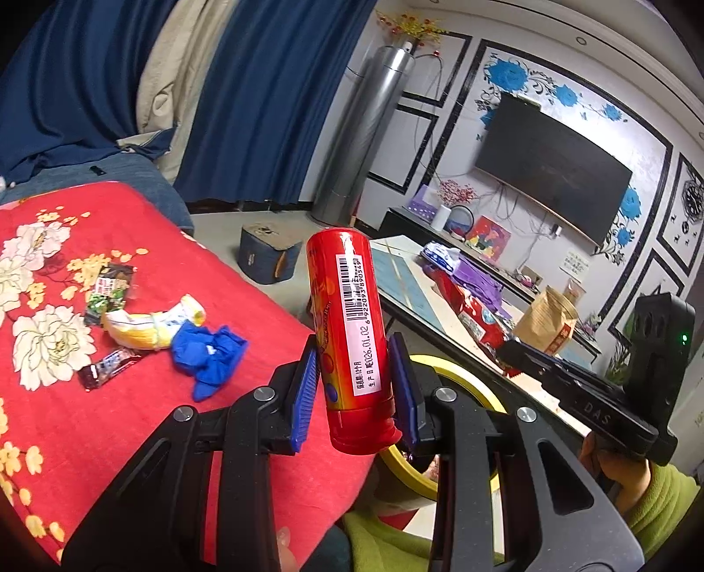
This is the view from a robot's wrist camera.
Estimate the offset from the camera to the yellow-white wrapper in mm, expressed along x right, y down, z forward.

-172, 40, 188

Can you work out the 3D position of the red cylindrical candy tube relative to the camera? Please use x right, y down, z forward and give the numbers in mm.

-1, 21, 102

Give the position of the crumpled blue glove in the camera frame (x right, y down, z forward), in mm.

-124, 62, 203

